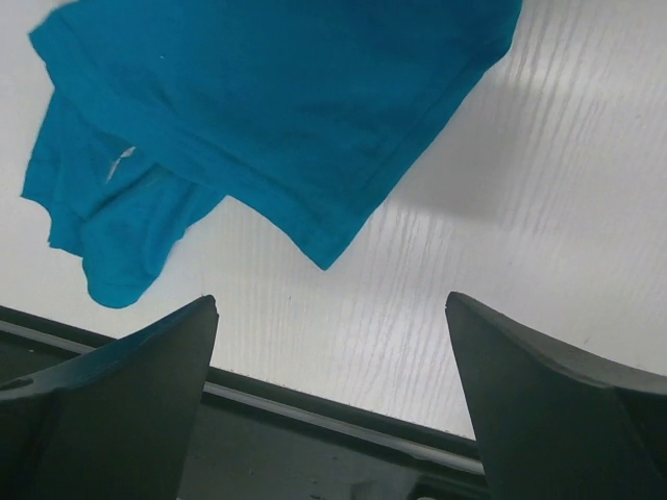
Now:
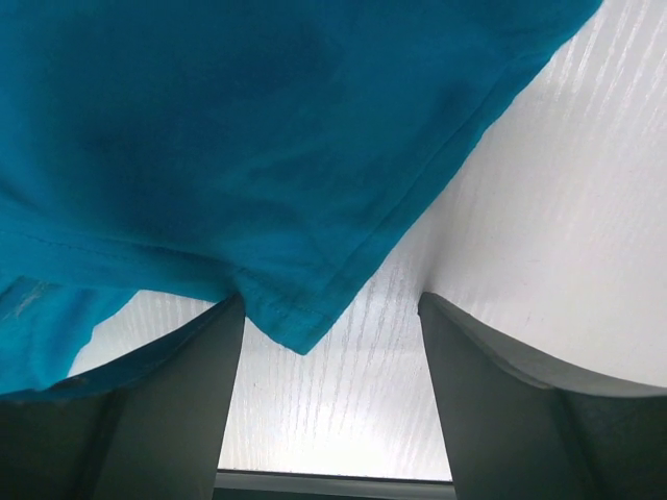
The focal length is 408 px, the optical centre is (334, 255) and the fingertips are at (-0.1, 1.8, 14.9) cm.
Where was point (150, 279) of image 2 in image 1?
[228, 182]
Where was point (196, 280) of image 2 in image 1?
[257, 192]
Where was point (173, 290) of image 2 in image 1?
[242, 197]
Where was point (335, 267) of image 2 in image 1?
[351, 195]
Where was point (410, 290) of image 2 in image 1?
[412, 224]
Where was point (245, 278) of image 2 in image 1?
[288, 197]
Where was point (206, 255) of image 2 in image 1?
[266, 172]
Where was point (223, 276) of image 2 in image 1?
[275, 194]
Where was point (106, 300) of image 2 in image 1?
[198, 203]
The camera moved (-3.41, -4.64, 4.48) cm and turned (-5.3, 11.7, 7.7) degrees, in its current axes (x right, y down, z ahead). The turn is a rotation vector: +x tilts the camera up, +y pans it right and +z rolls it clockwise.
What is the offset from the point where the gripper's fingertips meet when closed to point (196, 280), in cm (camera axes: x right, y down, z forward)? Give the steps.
Same point in image 1: (257, 192)
Lens distortion: small
With the camera's turn undone = (257, 192) rotated by (5.3, -11.7, -7.7) degrees = (152, 165)
Parallax in y = 165 − 280 = -115 px
Pixels from centre = 165 − 255 = -90 px
Depth = (focal length × move down − pixels from centre × move ahead) ÷ parallax = (408 × (-4.64) − (-90) × 4.48) ÷ (-115) = (-1893.12 − (-403.2)) ÷ (-115) = -1489.92 ÷ (-115) = 13.0 cm
Right of the camera = (x − centre x) × depth ÷ focal length = (196 − 334) × 13.0 ÷ 408 = -4.4 cm
Down from the camera = (y − centre y) × depth ÷ focal length = (280 − 255) × 13.0 ÷ 408 = 0.8 cm
From the fingertips = (right, down, depth) − fingertips = (-4.4, 0.8, 13.0) − (-0.1, 1.8, 14.9) = (-4.3, -1.0, -1.9) cm
Is that point where the fingertips would close? no
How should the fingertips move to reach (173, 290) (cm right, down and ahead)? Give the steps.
Same point in image 1: (242, 197)
Lens distortion: small
With the camera's turn undone = (242, 197) rotated by (5.3, -11.7, -7.7) degrees = (136, 172)
Parallax in y = 172 − 290 = -118 px
Pixels from centre = 172 − 255 = -83 px
Depth = (focal length × move down − pixels from centre × move ahead) ÷ parallax = (408 × (-4.64) − (-83) × 4.48) ÷ (-118) = (-1893.12 − (-371.84)) ÷ (-118) = -1521.28 ÷ (-118) = 12.9 cm
Right of the camera = (x − centre x) × depth ÷ focal length = (173 − 334) × 12.9 ÷ 408 = -5.1 cm
Down from the camera = (y − centre y) × depth ÷ focal length = (290 − 255) × 12.9 ÷ 408 = 1.1 cm
From the fingertips = (right, down, depth) − fingertips = (-5.1, 1.1, 12.9) − (-0.1, 1.8, 14.9) = (-5.0, -0.7, -2.0) cm
Is that point where the fingertips would close? no
